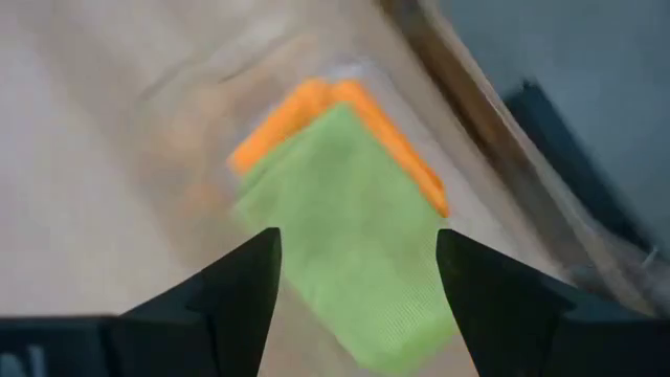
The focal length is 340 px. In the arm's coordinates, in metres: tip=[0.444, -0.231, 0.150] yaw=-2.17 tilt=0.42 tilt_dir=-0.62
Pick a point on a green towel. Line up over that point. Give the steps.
Green towel: pixel (351, 226)
Spot straight below the gripper: (350, 229)
Error right in the image ~ 0.000 m
Error up in the image ~ 0.001 m
Image right, in the arm's axes = (cos(yaw), sin(yaw)) = (cos(-2.17), sin(-2.17)) = (-0.564, -0.826)
Image up, in the arm's axes = (-sin(yaw), cos(yaw)) = (0.826, -0.564)
Move = error right * image right + error up * image up = 0.000 * (-0.564, -0.826) + 0.001 * (0.826, -0.564) = (0.001, -0.001) m
Target = tip + move = (0.444, -0.231) + (0.001, -0.001) = (0.445, -0.232) m
Distance to move = sqrt(0.001**2 + (-0.001)**2) = 0.001 m
Lined up to begin with (within 0.02 m)? 0.001 < 0.02, so yes
